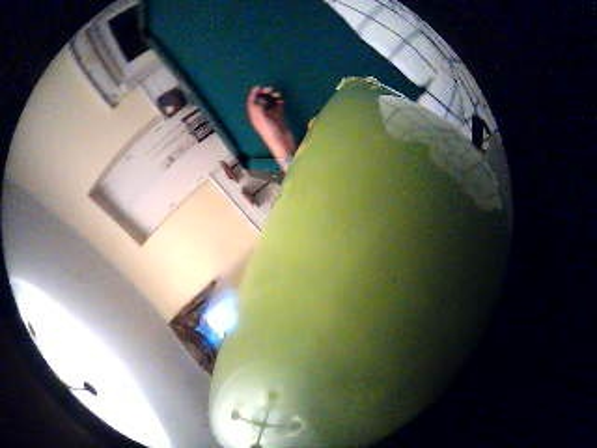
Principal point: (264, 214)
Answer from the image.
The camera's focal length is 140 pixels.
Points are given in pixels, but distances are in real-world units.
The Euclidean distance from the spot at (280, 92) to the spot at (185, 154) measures 222 centimeters.
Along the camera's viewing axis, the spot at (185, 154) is 198 centimeters out.
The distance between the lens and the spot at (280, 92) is 28 centimeters.
